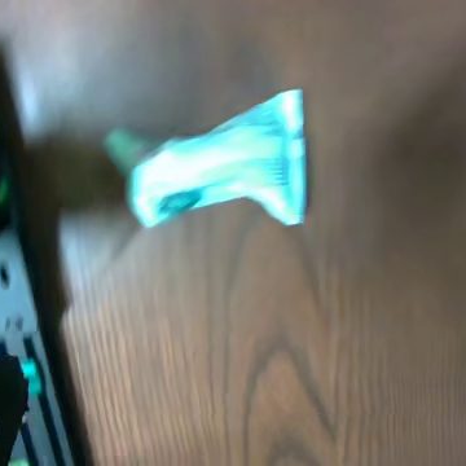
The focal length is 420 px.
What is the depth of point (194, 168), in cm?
25.1
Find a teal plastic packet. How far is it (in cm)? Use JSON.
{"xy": [238, 162], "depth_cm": 25.2}
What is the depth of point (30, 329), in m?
0.303
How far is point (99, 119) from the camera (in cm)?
28.7
